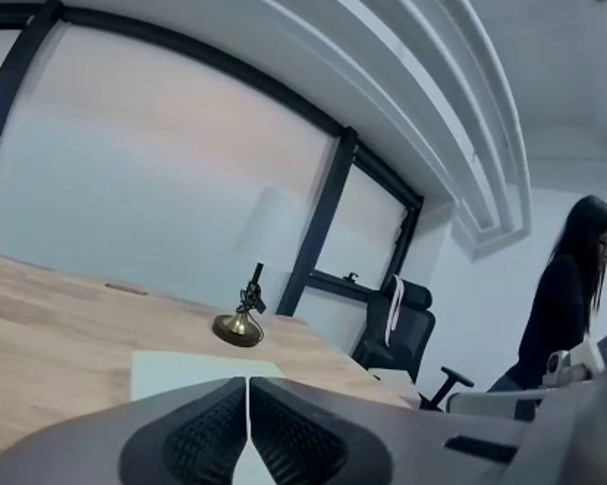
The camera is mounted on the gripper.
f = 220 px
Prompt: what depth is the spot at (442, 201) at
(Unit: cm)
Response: 165.2 centimeters.

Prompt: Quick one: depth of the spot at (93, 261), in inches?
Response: 26.0 inches, roughly.

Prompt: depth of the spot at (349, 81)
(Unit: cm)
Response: It's roughly 90.3 centimeters from the lens.

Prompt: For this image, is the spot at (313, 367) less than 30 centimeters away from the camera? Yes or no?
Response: No.

